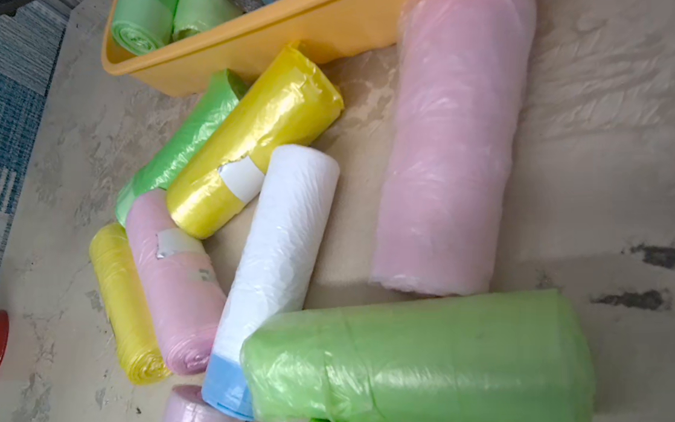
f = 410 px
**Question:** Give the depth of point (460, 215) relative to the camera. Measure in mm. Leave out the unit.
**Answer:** 177

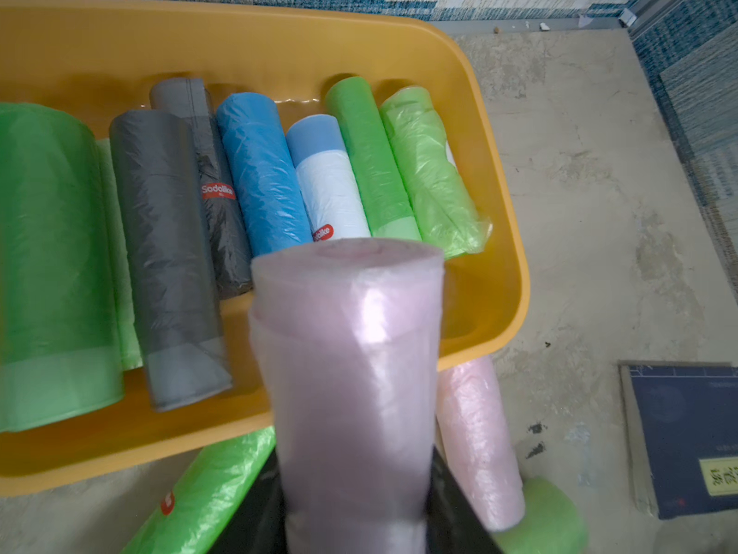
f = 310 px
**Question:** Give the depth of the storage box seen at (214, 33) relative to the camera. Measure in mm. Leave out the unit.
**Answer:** 198

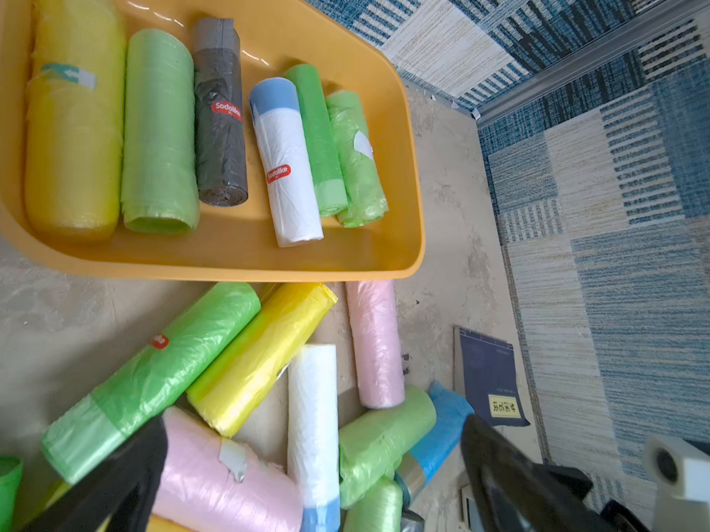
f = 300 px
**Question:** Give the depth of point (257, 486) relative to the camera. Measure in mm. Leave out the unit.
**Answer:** 202

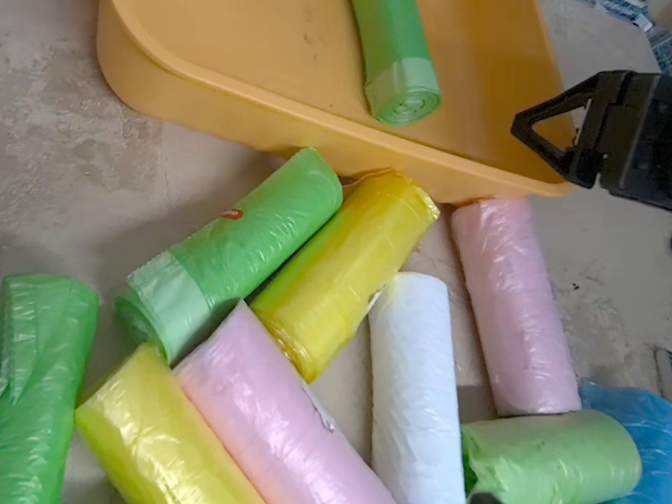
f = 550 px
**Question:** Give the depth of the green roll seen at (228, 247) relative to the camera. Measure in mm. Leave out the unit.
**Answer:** 265

